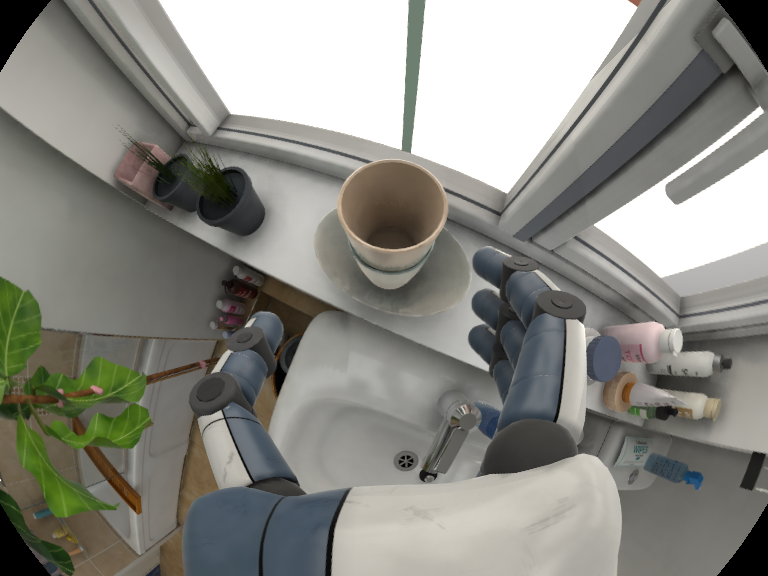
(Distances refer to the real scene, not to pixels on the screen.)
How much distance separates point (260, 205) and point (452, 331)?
322 mm

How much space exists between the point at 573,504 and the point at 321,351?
1.389 ft

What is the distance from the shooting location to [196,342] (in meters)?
1.007

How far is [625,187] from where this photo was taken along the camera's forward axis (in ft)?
0.478

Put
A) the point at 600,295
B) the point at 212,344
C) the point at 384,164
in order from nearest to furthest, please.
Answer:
the point at 384,164 → the point at 600,295 → the point at 212,344

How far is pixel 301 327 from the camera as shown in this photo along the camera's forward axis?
123.0cm

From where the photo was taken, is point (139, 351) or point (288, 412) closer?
point (288, 412)

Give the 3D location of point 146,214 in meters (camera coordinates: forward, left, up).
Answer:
(0.479, 0.623, 0.193)

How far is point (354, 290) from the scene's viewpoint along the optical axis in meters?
0.292

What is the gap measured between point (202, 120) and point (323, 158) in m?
0.257

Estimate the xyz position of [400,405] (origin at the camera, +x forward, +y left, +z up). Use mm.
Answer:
(397, -26, -189)

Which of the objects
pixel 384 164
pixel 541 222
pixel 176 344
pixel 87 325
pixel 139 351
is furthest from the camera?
pixel 176 344

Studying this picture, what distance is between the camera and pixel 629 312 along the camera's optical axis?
1.029ft

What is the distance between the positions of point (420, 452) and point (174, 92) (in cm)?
81.4

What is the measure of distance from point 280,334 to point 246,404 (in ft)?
0.158

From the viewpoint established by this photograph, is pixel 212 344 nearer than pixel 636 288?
No

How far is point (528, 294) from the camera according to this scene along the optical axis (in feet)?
0.269

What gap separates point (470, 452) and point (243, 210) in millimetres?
609

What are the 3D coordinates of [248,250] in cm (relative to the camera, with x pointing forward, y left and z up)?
(35.9, 20.3, 5.6)

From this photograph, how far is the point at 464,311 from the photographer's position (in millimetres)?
337

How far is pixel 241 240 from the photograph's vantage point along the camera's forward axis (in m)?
0.362

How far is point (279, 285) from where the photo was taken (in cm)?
111.6

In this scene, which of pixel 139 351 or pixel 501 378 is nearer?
pixel 501 378
